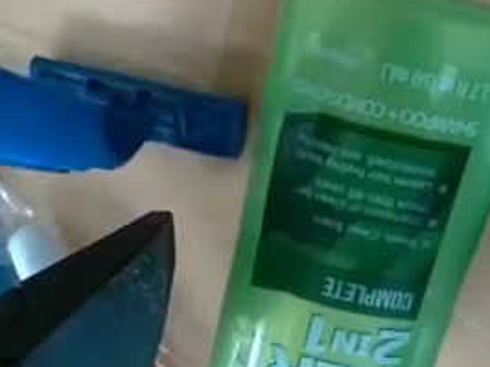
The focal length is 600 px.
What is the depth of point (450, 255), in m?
0.09
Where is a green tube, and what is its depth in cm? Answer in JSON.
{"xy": [404, 82], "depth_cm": 8.0}
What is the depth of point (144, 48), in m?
0.10
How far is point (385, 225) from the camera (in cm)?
8.5
